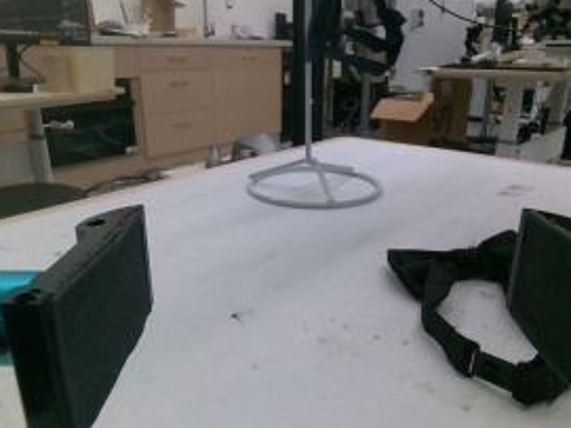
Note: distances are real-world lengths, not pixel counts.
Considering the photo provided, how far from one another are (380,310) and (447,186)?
10.56 inches

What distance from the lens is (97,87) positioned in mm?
1571

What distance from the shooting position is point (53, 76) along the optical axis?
1508mm

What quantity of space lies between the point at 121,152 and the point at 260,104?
116.1 cm

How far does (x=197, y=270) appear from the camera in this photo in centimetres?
29.9

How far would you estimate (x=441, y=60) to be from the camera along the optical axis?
362.8cm

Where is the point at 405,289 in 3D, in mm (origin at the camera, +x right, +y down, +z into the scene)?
(72, 46, 275)

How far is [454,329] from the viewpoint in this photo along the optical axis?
210 mm

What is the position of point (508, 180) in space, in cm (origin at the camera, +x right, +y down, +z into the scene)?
(24.7, -3.7, 50.4)

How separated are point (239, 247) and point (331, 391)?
157 millimetres

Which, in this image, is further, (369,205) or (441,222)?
(369,205)

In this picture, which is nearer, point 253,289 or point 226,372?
point 226,372

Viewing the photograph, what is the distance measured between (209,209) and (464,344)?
0.26 metres

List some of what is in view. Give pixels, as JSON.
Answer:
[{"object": "black tie", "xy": [454, 273]}]

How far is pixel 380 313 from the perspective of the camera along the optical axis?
0.25 m

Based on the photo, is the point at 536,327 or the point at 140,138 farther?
the point at 140,138

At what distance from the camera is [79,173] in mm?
2669

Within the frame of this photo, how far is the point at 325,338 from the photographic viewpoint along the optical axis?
9.04 inches
